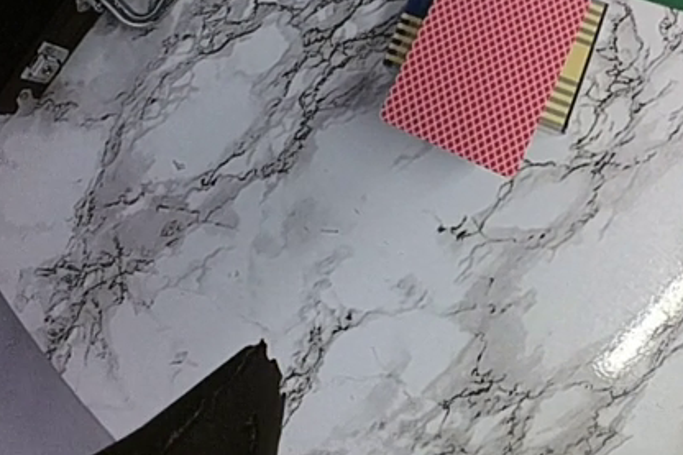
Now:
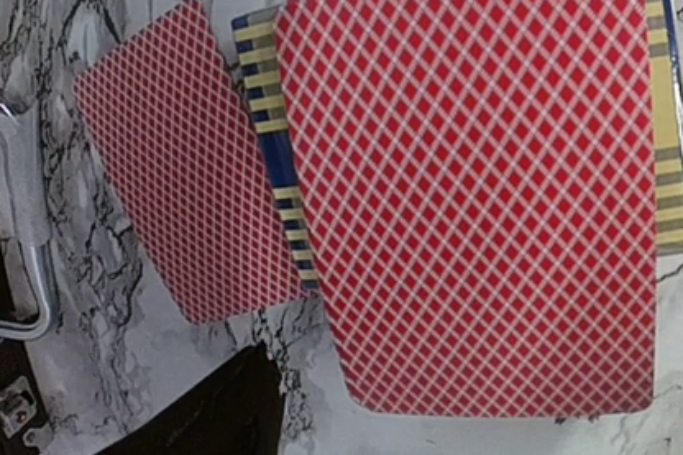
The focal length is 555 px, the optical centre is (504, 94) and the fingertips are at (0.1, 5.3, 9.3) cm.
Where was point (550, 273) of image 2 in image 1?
[500, 94]
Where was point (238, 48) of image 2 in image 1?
out of view
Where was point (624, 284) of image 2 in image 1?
[525, 114]
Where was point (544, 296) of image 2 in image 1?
[492, 103]
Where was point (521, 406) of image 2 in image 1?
[456, 144]
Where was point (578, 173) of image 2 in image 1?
[531, 65]
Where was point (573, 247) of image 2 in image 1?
[516, 86]
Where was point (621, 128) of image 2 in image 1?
[554, 60]
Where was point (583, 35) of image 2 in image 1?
[557, 17]
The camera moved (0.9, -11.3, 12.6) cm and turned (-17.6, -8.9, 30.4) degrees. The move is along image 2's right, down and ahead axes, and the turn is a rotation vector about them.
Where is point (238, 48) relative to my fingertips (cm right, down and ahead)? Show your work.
Match in image 1: out of view, so can't triangulate
Depth by eye ≈ 11.0 cm
Right of the camera ≈ -5.7 cm
Down from the camera ≈ -1.0 cm
Offset = (right, down, depth) − fingertips = (-5.7, -1.0, 11.0) − (0.1, 5.3, 9.3) = (-5.8, -6.3, 1.7) cm
Is that point where the fingertips would close? no
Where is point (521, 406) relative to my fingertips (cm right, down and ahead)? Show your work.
Match in image 1: (456, 144)
Lens distortion: too large to triangulate
Depth by eye ≈ 10.1 cm
Right of the camera ≈ 0.3 cm
Down from the camera ≈ 6.4 cm
Offset = (right, down, depth) − fingertips = (0.3, 6.4, 10.1) − (0.1, 5.3, 9.3) = (0.2, 1.1, 0.8) cm
Is that point where the fingertips would close? maybe
